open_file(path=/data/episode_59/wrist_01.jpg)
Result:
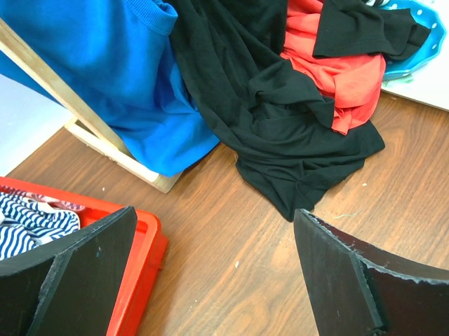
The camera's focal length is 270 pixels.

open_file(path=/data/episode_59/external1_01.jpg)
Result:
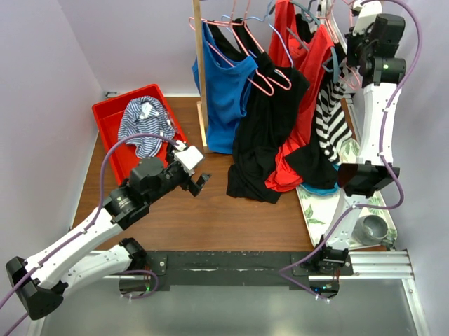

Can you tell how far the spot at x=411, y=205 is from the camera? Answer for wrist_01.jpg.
36.2 centimetres
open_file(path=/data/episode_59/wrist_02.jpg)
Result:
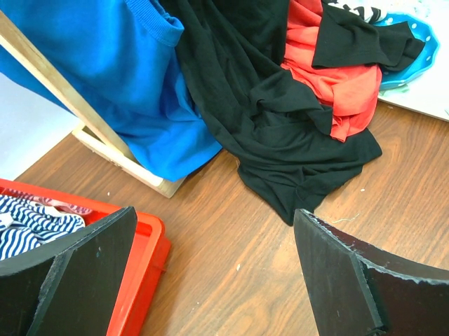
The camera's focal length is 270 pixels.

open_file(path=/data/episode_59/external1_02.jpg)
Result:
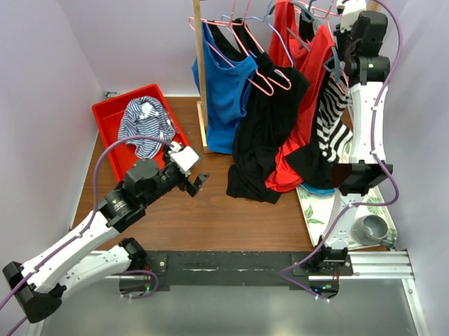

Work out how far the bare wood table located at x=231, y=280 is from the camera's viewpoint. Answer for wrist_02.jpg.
38.0 centimetres
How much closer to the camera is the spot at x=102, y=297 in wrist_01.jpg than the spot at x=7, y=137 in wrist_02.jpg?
43.1 centimetres
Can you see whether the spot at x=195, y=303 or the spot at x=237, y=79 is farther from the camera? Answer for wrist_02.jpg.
The spot at x=237, y=79
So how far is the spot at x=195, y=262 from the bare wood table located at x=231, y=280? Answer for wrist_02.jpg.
5.9 centimetres
